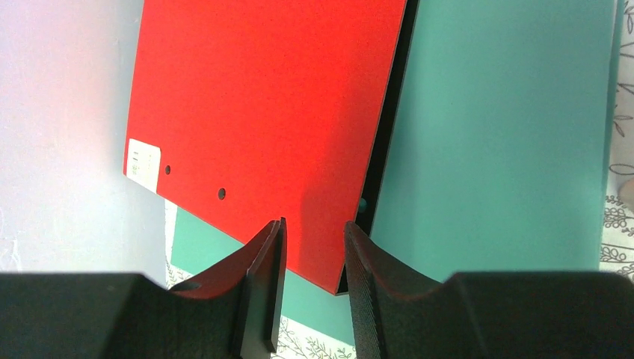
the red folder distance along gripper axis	10.5 cm
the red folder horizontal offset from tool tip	left 3.4 cm
